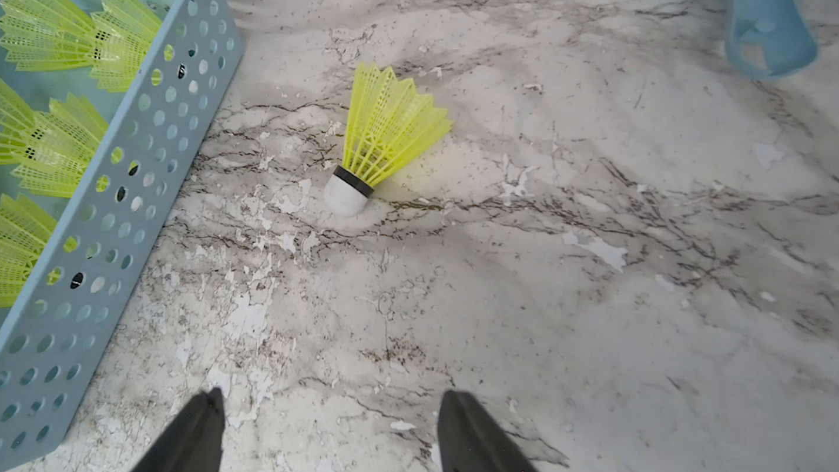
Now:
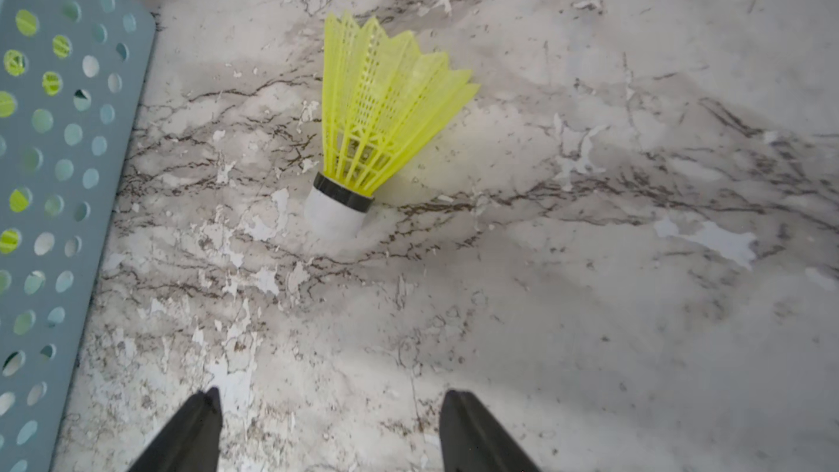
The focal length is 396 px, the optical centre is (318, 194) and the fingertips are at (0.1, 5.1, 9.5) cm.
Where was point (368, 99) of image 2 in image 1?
[380, 117]
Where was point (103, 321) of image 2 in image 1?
[155, 257]
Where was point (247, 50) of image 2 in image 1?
[293, 80]
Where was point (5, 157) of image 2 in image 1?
[135, 136]
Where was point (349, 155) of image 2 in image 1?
[362, 154]
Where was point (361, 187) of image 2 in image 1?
[367, 178]
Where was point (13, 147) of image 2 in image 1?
[140, 131]
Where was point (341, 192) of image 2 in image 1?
[353, 179]
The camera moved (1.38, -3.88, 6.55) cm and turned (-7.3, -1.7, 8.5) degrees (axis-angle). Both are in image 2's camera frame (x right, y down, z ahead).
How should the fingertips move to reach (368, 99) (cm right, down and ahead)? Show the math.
Same point in image 1: (380, 117)
Lens distortion: small
With the camera's turn undone = (380, 117) rotated by (7.3, 1.7, -8.5) degrees = (378, 53)
Disparity in y = 53 - 99 = -46 px
Pixels from centre = 53 - 194 = -141 px
Depth = (focal length × move down - pixels from centre × move ahead) / disparity = (396 × (-3.88) - (-141) × 6.55) / (-46) = (-1536.48 - (-923.55)) / (-46) = -612.93 / (-46) = 13.3 cm
Right of the camera ≈ 1.7 cm
Down from the camera ≈ -3.0 cm
From the fingertips = (right, down, depth) - fingertips = (1.7, -3.0, 13.3) - (0.1, 5.1, 9.5) = (1.6, -8.1, 3.8) cm
Between the fingers? no
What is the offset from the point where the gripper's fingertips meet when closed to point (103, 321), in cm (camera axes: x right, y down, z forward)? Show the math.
Same point in image 1: (155, 257)
Lens distortion: small
With the camera's turn undone = (155, 257) rotated by (7.3, 1.7, -8.5) degrees = (178, 228)
Disparity in y = 228 - 321 = -93 px
Pixels from centre = 228 - 194 = 34 px
Depth = (focal length × move down - pixels from centre × move ahead) / disparity = (396 × (-3.88) - 34 × 6.55) / (-93) = (-1536.48 - 222.7) / (-93) = -1759.18 / (-93) = 18.9 cm
Right of the camera ≈ -10.3 cm
Down from the camera ≈ 5.7 cm
From the fingertips = (right, down, depth) - fingertips = (-10.3, 5.7, 18.9) - (0.1, 5.1, 9.5) = (-10.4, 0.6, 9.4) cm
Between the fingers? no
